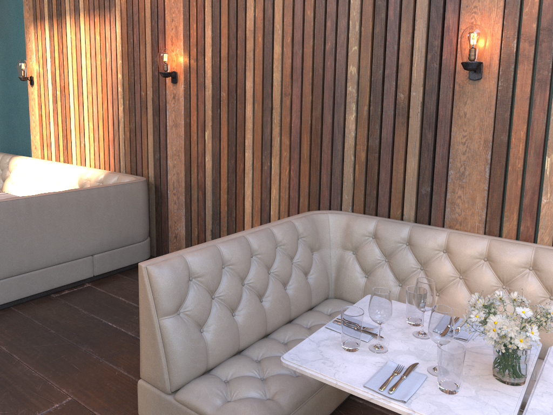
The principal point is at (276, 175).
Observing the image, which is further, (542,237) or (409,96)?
(409,96)

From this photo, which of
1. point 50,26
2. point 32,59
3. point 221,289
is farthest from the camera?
point 32,59

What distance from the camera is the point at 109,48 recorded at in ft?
16.7

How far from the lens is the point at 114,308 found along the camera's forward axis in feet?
12.4

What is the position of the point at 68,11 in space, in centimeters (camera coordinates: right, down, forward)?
(-238, -188, 548)

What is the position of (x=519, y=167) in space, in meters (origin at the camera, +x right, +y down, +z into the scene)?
(1.44, -0.05, 2.83)

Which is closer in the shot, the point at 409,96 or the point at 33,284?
the point at 409,96

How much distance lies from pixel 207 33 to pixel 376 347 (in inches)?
126

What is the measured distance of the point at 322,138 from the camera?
366 centimetres

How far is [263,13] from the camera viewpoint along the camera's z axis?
3.84 meters

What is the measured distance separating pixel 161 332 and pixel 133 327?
136cm

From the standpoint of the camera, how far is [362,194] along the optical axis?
11.4 ft

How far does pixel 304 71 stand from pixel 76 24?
318 centimetres

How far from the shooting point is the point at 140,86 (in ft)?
16.0

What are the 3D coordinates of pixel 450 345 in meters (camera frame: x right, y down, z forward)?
(0.60, 0.59, 1.66)

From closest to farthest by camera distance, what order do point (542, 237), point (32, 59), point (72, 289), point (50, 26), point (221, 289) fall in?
1. point (221, 289)
2. point (542, 237)
3. point (72, 289)
4. point (50, 26)
5. point (32, 59)

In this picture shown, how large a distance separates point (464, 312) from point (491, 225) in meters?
0.57

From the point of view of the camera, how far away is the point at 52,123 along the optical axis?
5979 mm

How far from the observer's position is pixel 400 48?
10.4 ft

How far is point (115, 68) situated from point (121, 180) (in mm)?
1204

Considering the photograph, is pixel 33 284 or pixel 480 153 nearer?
pixel 480 153

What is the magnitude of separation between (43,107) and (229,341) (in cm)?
480

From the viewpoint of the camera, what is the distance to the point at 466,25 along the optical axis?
9.61 feet
